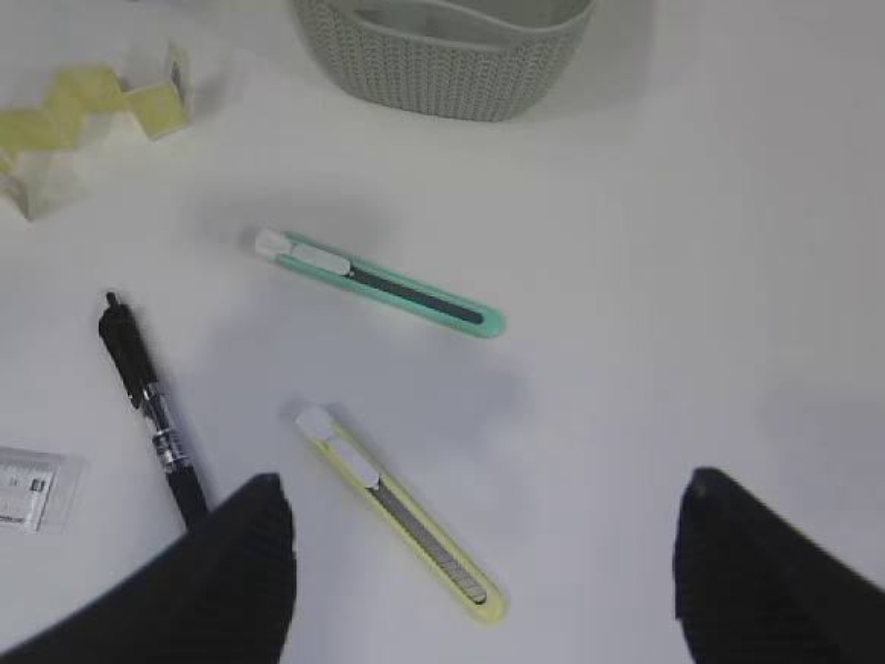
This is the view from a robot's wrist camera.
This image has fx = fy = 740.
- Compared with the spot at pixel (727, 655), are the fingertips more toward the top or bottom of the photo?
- The fingertips are closer to the top edge than the spot at pixel (727, 655).
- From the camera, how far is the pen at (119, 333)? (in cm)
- Maybe 34.8 cm.
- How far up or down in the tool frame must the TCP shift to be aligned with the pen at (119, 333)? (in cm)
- The gripper should go 7.0 cm down.
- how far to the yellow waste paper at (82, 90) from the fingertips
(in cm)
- Estimated at 35.4 cm.
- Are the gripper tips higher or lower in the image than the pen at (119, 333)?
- The gripper tips are lower in the image.
